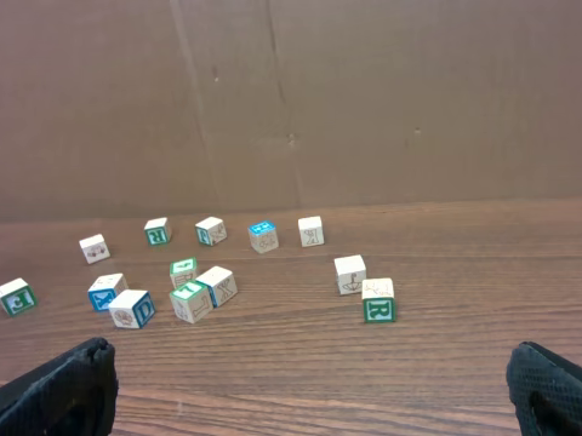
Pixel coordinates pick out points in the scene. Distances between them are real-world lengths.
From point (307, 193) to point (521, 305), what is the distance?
376 mm

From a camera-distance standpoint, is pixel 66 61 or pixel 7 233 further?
pixel 7 233

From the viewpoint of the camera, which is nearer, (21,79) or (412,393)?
(412,393)

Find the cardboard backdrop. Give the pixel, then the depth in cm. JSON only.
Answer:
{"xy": [300, 98], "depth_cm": 59.3}

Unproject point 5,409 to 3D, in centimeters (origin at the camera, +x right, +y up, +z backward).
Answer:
(-4.6, -3.1, -6.7)

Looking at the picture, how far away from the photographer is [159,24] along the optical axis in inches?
23.72

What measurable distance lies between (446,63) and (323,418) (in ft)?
1.532

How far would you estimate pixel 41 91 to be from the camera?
71.9 centimetres

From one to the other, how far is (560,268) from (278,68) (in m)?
0.452

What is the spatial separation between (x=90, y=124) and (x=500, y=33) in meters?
0.670

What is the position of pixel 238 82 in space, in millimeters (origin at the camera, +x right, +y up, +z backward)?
(-79, 207, -608)

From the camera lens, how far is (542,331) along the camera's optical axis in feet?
1.074

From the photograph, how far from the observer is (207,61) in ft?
1.987

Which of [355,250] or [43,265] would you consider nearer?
[355,250]

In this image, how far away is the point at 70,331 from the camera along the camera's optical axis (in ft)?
1.496

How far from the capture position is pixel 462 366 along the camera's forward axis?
0.311 metres

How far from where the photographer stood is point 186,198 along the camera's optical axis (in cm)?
72.7

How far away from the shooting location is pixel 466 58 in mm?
512
